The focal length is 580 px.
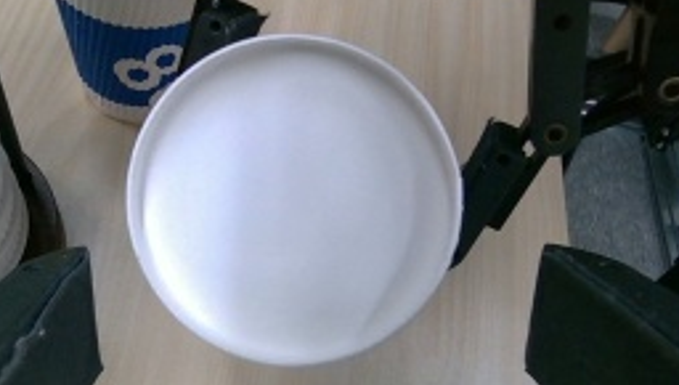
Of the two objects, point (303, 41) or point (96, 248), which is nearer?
point (303, 41)

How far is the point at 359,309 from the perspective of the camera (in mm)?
101

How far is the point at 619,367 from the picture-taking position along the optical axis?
3.04 inches

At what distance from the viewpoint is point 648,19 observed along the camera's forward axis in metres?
0.12

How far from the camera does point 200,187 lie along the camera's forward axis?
102 mm

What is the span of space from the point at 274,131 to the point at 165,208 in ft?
0.08

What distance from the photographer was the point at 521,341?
0.884ft

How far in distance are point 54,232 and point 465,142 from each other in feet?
0.71

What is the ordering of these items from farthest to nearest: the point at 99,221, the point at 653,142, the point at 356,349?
the point at 653,142
the point at 99,221
the point at 356,349

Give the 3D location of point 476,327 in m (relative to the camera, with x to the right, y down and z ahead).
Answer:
(0.061, 0.061, 0.267)

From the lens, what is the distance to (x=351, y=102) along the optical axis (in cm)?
10.1

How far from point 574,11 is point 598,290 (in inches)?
2.58

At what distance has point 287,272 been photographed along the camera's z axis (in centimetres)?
10.1

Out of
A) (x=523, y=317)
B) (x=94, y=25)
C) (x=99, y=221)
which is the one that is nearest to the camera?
(x=94, y=25)

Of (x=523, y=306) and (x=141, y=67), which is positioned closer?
(x=141, y=67)

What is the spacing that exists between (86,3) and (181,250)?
15.2cm

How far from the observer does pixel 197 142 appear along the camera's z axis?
102mm

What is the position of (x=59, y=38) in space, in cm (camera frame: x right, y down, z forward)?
(-14.7, -8.1, 29.1)

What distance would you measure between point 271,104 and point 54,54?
0.769 ft

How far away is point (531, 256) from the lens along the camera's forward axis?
29.7cm

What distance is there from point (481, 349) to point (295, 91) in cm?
19.5

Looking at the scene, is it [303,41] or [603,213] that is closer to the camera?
[303,41]

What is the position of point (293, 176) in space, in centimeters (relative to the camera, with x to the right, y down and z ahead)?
(-0.8, -0.3, 10.2)
